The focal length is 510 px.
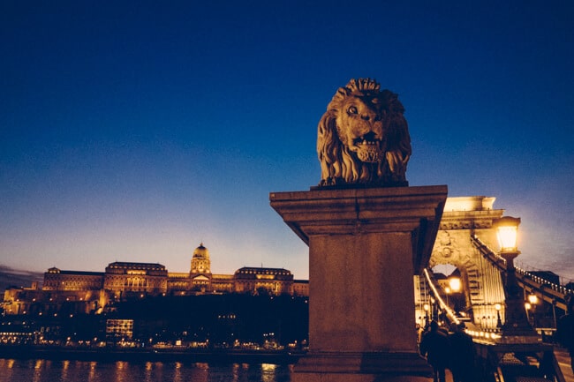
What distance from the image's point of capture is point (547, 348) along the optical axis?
20.9 ft

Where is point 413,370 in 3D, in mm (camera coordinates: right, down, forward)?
(832, 1177, 3324)

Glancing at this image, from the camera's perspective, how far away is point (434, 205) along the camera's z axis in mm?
3566

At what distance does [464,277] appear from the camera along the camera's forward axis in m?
31.9

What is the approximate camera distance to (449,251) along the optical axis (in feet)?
102

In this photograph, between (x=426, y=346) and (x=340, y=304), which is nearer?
(x=340, y=304)

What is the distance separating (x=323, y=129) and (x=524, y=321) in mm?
6161

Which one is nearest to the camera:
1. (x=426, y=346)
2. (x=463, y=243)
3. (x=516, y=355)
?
(x=426, y=346)

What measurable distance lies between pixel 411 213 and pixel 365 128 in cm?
75

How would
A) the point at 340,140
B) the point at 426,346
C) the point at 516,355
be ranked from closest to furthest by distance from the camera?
the point at 340,140, the point at 426,346, the point at 516,355

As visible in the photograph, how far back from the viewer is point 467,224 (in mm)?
31625

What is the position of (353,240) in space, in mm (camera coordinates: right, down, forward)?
(488, 362, 3705)

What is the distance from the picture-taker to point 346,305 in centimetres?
360

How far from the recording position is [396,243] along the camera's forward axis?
364 centimetres

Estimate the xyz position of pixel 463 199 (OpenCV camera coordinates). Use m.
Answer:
(11.47, 0.57, 32.97)

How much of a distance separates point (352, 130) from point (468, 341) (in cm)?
250

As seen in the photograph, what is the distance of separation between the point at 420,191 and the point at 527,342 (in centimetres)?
522

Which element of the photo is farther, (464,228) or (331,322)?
(464,228)

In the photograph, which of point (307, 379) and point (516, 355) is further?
point (516, 355)

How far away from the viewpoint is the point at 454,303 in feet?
164

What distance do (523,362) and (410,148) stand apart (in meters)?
7.91

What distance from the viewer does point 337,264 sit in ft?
12.1

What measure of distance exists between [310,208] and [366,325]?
35.9 inches
